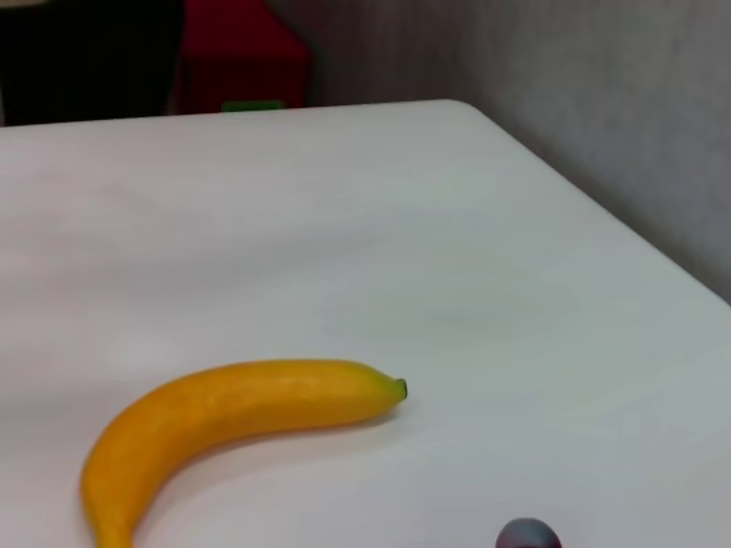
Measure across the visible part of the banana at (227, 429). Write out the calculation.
Actual span ≈ 15.1 cm
Edges: (90, 524), (329, 360)
Apparent span = √((329 − 90)² + (524 − 360)²) = 290 px
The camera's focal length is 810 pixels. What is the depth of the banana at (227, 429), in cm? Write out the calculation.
Depth = focal length × actual span / apparent span = 810 × 15.1 / 290 = 42.2 cm
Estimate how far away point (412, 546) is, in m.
0.424
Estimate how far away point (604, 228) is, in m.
0.759
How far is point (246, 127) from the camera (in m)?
0.754
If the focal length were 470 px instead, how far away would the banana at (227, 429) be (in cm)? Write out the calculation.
Depth = focal length × actual span / apparent span = 470 × 15.1 / 290 = 24.5 cm
